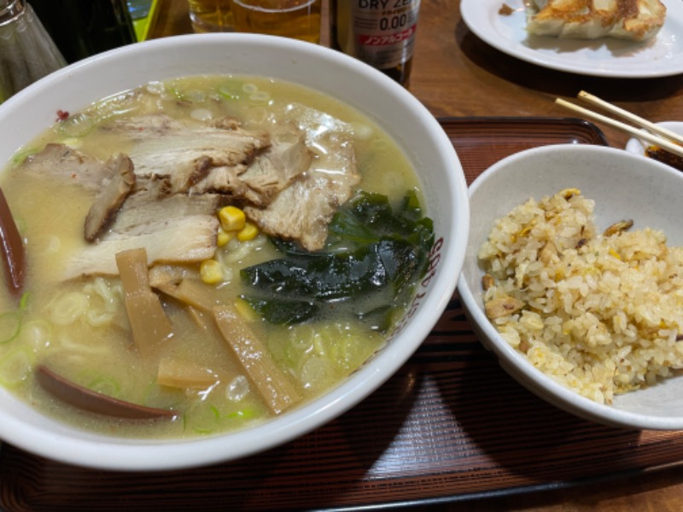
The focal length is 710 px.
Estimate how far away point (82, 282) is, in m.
0.285
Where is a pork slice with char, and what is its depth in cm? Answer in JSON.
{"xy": [154, 234], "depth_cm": 29.4}
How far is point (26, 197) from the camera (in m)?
0.313
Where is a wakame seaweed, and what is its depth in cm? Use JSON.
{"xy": [348, 266], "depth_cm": 29.2}
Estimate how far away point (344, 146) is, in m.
0.340
